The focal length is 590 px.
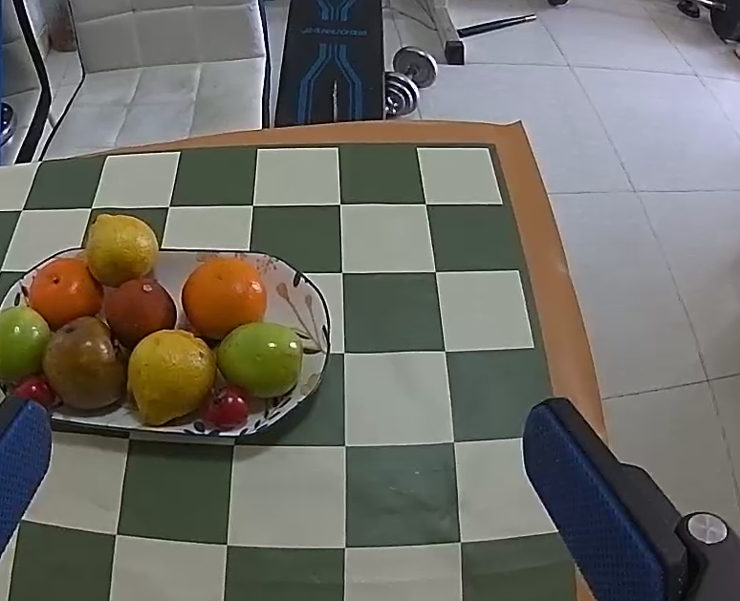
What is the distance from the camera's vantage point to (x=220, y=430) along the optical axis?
0.393m

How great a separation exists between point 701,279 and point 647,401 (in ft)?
1.404

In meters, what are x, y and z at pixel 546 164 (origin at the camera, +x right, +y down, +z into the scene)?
(0.514, -0.375, 1.611)

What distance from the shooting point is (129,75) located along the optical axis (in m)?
1.085

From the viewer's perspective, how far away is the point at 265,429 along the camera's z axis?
42.2 centimetres

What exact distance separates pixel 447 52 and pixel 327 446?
170.2cm

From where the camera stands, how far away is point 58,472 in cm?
38.7

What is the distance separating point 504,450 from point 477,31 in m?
1.883

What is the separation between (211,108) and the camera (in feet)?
3.412

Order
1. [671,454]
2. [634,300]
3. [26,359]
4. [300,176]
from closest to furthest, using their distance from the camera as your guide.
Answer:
[26,359] < [300,176] < [671,454] < [634,300]

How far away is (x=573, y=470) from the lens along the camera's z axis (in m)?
0.100

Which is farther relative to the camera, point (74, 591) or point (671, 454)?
point (671, 454)

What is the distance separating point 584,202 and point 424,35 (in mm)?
867

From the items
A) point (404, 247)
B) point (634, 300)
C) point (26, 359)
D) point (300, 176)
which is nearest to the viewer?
point (26, 359)

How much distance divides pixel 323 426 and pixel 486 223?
0.788 feet

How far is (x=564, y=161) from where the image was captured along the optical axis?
5.314 feet

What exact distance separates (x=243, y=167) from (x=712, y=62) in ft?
7.573

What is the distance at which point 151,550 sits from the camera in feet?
1.205

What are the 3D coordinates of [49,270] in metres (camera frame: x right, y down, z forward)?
(-0.250, -0.019, 0.414)

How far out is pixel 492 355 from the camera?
1.526 ft

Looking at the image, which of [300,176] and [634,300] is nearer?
[300,176]

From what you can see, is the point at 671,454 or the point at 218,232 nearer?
the point at 218,232

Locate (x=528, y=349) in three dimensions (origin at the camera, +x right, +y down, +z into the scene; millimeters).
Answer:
(129, 41, 470)
